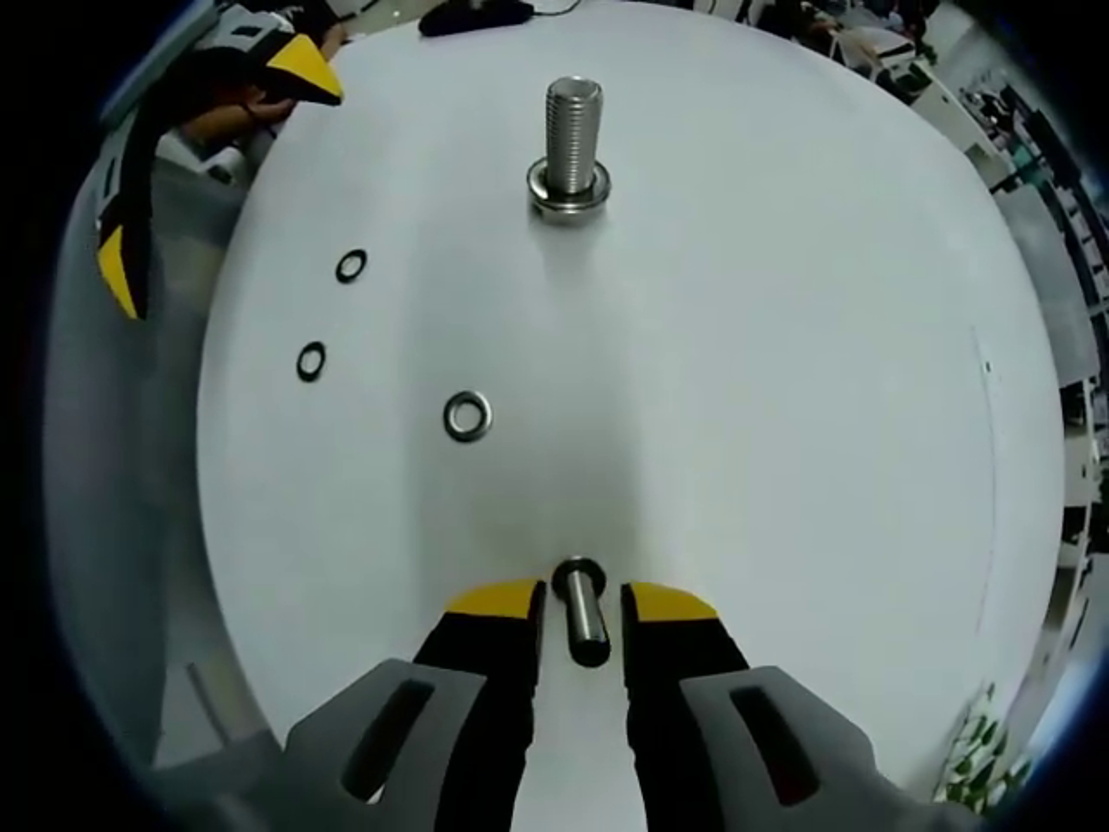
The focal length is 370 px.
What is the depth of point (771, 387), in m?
0.140
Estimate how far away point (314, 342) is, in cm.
13.7
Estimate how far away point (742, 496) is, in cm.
13.4
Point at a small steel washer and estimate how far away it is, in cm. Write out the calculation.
Position in the image: (463, 434)
Opposite edges: (467, 390), (467, 442)
Span in the image = 442 − 390 = 52 px
Actual span ≈ 2.0 cm
Distance = focal length × actual span / span in the image = 370 × 2.0 / 52 = 14.2 cm
